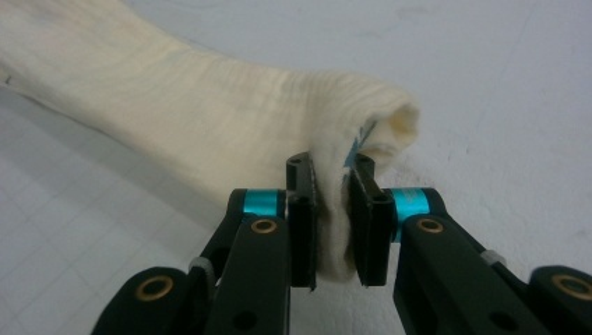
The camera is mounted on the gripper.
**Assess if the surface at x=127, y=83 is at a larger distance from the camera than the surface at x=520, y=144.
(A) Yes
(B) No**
A

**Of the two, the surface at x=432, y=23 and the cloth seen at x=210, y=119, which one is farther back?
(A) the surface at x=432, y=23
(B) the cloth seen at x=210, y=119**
A

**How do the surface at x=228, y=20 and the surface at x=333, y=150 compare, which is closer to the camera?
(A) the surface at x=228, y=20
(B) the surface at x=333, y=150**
B

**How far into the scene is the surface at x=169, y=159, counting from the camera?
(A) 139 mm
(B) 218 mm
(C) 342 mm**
A

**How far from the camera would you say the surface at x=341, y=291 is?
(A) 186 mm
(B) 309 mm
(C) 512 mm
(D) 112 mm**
D

